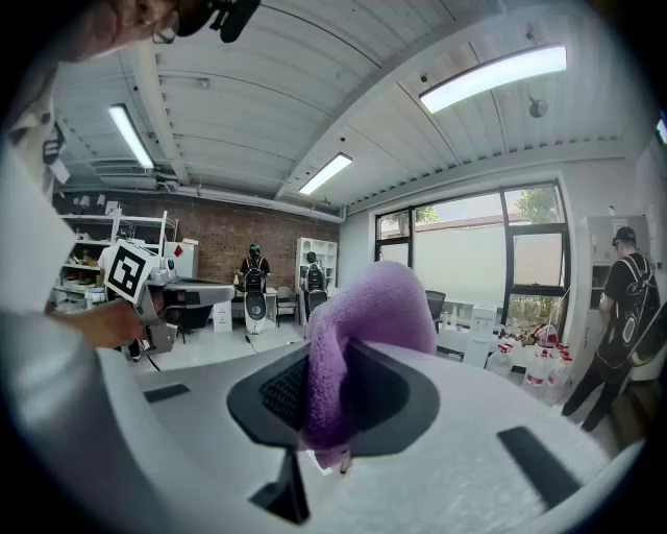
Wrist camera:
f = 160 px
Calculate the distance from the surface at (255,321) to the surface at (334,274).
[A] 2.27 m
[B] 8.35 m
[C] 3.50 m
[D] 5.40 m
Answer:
A
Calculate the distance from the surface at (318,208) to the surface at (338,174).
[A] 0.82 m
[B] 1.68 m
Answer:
B
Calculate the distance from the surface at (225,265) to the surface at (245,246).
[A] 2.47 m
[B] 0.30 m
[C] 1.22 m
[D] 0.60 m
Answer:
D
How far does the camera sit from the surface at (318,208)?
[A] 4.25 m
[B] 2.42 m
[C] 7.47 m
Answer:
A
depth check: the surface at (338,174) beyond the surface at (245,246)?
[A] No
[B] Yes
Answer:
A
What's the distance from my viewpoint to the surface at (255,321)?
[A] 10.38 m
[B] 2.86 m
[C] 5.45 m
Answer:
B
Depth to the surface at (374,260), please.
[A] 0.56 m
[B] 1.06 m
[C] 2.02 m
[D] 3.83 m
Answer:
D
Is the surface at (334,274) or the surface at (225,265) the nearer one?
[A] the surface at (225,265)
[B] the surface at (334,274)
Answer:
A
